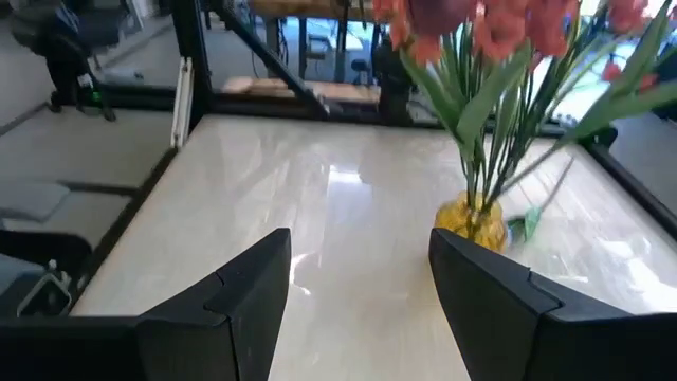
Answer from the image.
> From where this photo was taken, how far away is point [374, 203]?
19.2 inches
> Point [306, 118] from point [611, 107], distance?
19.0 inches
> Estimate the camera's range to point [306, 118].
25.7 inches
